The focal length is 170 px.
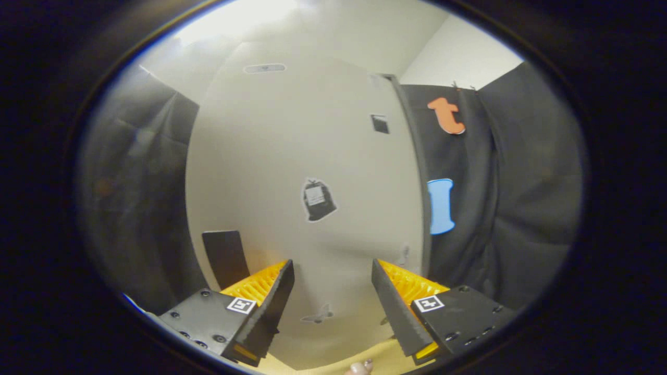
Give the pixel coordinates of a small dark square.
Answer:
(380, 123)

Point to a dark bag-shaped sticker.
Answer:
(318, 199)

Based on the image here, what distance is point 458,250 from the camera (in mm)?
716

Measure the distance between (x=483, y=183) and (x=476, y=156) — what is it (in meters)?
0.175

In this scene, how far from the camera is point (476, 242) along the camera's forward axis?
0.698 metres

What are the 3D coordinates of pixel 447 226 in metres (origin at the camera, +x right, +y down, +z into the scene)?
(0.568, 0.194, 0.746)

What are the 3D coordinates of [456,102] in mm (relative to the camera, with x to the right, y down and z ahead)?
(728, -646, 707)

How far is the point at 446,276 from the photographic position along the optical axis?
0.726m

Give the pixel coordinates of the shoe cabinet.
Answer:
(292, 156)

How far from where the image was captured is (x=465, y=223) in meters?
0.712

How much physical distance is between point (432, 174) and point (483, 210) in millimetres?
393

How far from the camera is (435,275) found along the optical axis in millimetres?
748

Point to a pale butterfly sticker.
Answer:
(319, 317)

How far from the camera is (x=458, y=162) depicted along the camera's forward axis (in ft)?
2.395

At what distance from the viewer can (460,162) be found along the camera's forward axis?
0.727 meters

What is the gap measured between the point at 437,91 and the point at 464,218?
2.914 feet

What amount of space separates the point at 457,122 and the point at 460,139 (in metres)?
0.126

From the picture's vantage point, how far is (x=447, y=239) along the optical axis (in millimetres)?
743
